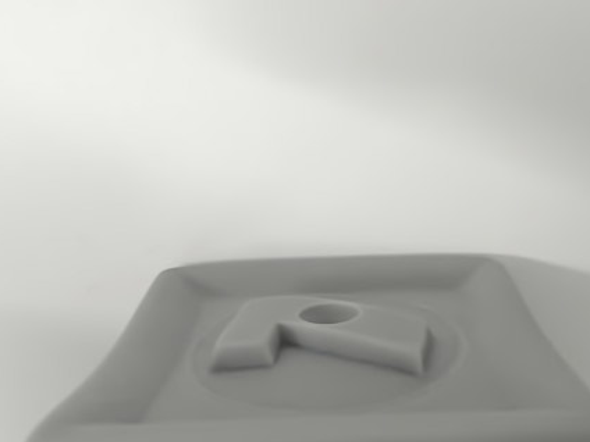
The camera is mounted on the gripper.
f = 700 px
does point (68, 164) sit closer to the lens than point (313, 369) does no
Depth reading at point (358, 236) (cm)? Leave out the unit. 11.2
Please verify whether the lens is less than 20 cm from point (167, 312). yes
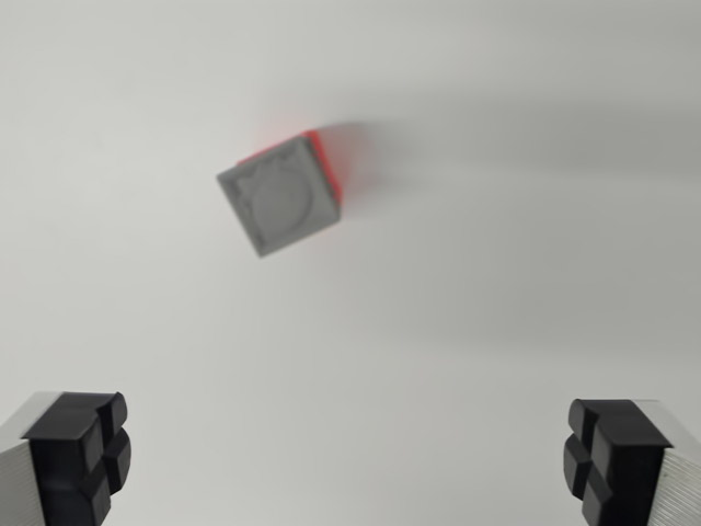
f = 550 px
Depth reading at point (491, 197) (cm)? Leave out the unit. 43.1
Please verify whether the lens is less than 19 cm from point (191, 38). no
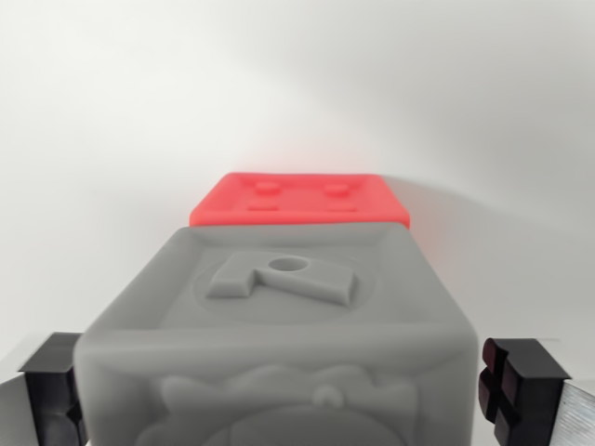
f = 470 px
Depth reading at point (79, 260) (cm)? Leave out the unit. 17.6
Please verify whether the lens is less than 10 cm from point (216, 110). no
